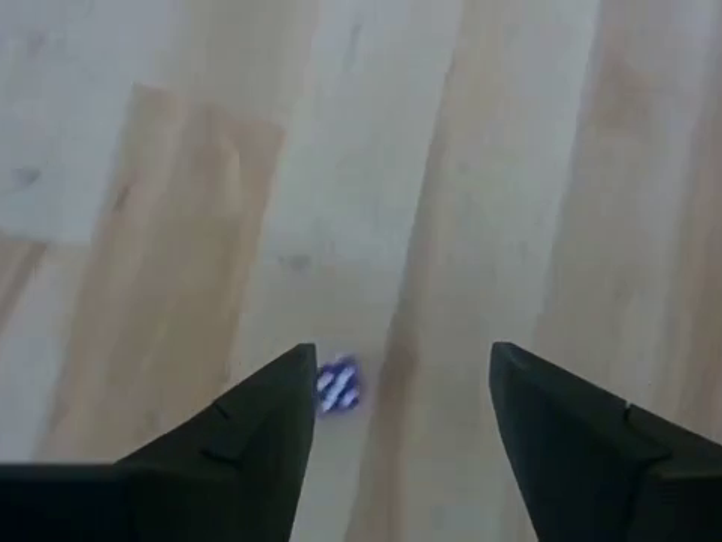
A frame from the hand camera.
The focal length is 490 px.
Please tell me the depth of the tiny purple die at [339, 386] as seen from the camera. about 0.135m
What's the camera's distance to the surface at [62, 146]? about 0.131m
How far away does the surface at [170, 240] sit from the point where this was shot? about 0.135m
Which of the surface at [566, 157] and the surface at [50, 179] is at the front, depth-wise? the surface at [50, 179]
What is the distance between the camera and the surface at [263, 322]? about 0.139m
